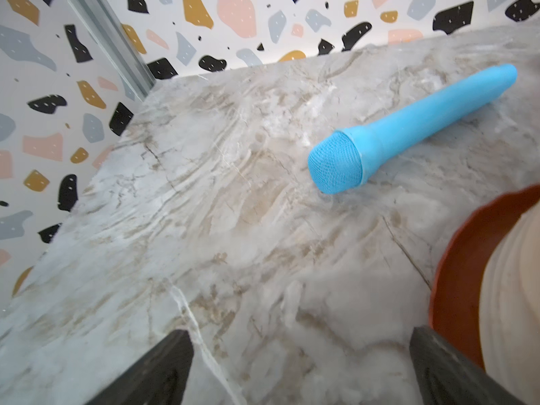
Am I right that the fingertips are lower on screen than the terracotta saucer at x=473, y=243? yes
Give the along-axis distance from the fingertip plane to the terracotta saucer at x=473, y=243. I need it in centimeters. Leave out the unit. 7
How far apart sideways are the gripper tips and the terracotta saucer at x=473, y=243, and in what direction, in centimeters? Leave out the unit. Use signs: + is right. 12
